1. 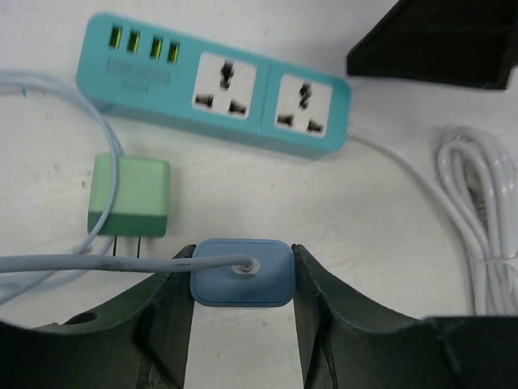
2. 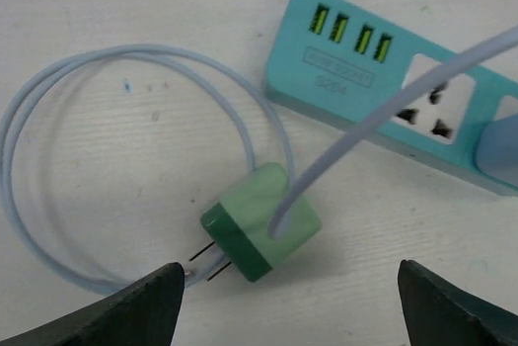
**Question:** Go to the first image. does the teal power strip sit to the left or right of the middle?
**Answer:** Left

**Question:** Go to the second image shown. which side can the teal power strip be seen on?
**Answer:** Right

